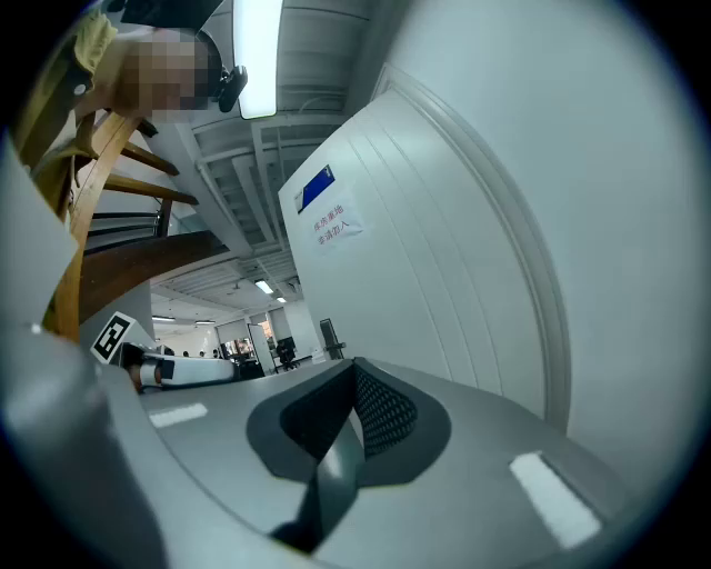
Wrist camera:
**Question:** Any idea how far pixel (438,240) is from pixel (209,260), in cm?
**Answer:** Straight line: 267.7 centimeters.

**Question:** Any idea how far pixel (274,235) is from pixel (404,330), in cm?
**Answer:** Straight line: 212.4 centimeters.

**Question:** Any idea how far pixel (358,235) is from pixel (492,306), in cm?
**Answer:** Straight line: 53.7 centimeters.

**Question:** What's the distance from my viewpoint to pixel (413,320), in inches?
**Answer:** Its depth is about 22.1 inches.

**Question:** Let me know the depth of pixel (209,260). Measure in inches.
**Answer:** Roughly 74.1 inches from the viewpoint.

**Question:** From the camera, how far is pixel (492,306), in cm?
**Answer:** Approximately 42.1 centimeters.

